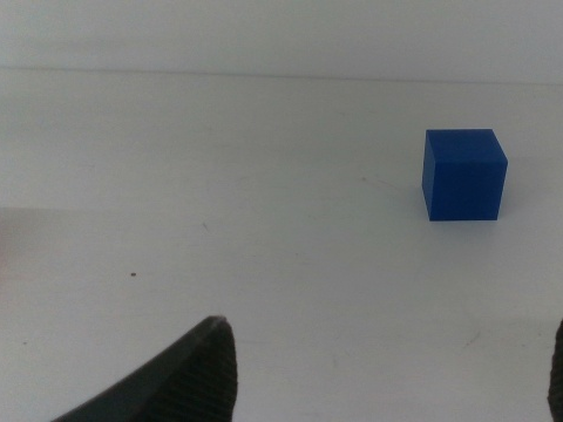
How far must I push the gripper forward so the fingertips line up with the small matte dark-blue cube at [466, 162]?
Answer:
About 26.0 centimeters along the axis.
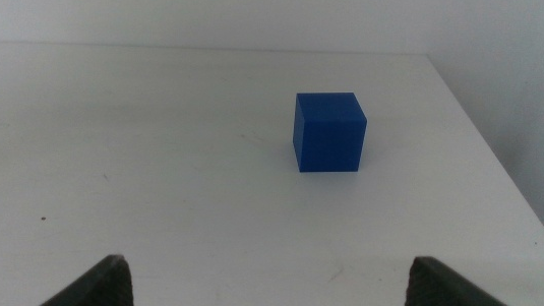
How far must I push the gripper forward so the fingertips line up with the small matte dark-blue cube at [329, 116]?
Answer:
About 26.7 centimeters along the axis.
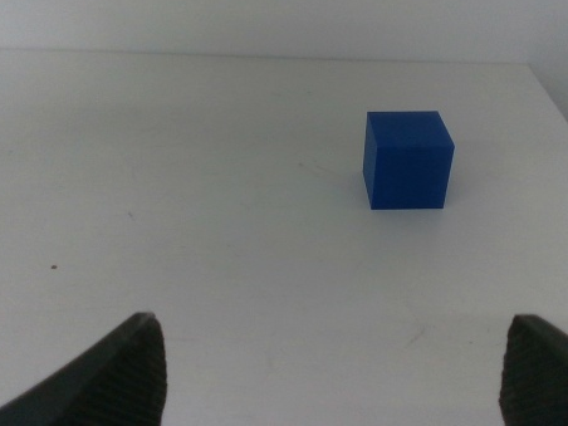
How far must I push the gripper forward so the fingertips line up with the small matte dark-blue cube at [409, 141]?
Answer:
About 26.6 centimeters along the axis.
